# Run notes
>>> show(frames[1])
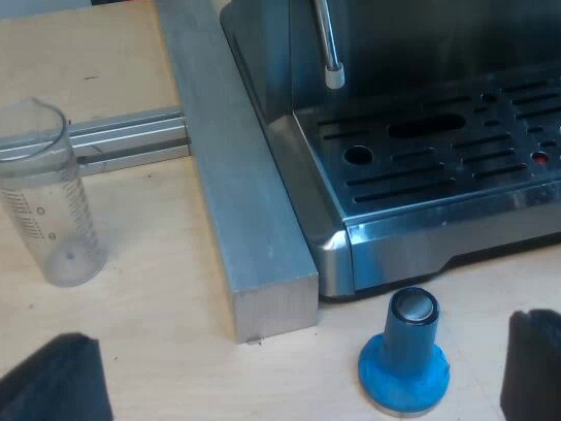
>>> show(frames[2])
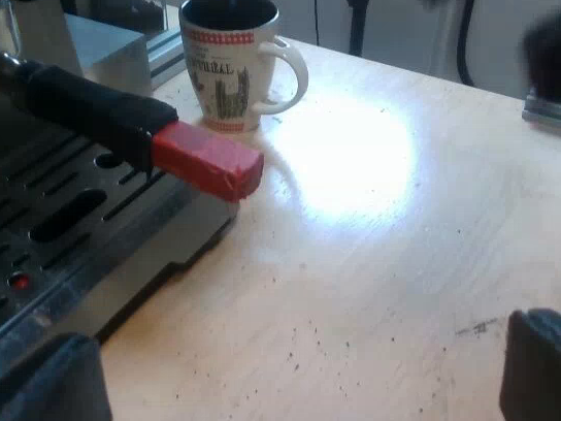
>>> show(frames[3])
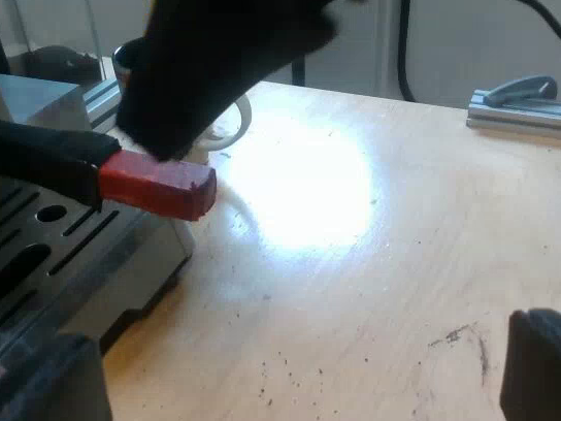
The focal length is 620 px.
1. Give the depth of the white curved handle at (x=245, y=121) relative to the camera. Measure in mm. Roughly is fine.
Around 527 millimeters
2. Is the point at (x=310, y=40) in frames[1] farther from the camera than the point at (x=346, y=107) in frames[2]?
No
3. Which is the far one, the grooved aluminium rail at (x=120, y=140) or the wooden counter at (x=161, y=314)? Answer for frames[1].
The grooved aluminium rail
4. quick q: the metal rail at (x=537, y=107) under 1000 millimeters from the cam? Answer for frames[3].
Yes
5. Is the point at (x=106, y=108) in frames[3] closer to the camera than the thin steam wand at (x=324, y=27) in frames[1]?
No
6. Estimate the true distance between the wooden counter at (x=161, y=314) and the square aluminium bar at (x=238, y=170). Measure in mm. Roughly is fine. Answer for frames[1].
Around 104 millimeters
